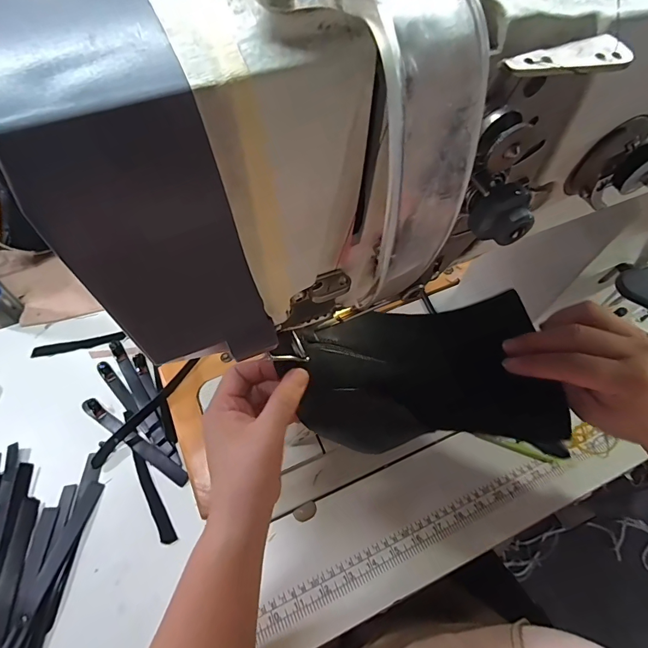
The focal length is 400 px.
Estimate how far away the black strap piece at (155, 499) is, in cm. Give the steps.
Edge pixels: (135, 451), (168, 544)
Physical size ≈ 11.0 cm
Apparent size = √((168 - 135)² + (544 - 451)²) = 99 px
Distance from the camera = focal length × physical size / apparent size = 400 × 11.0 / 99 = 44.4 cm
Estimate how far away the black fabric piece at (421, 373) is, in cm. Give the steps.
Edge pixels: (302, 424), (557, 384)
Physical size ≈ 21.2 cm
Apparent size = √((557 - 302)² + (424 - 384)²) = 258 px
Distance from the camera = focal length × physical size / apparent size = 400 × 21.2 / 258 = 32.9 cm
